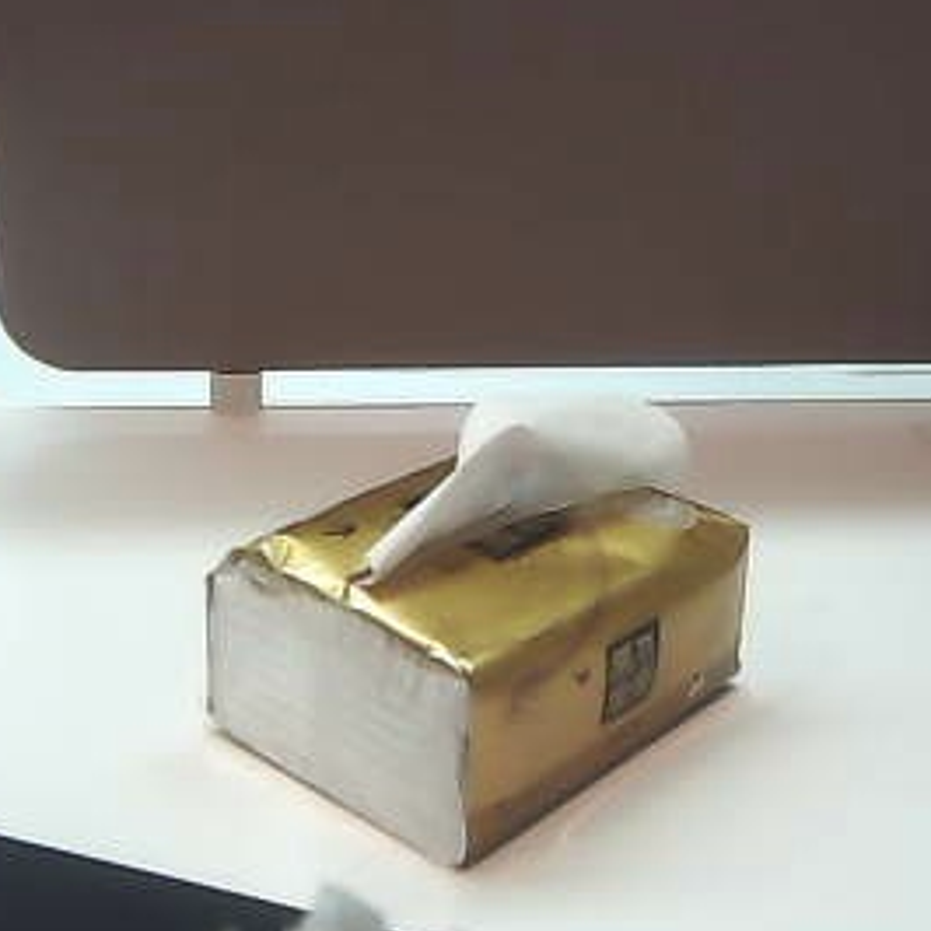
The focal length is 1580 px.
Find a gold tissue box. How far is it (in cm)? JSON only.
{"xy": [449, 698], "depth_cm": 39.5}
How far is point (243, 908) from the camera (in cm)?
37.7
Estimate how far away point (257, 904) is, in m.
0.378
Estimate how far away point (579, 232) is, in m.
0.688
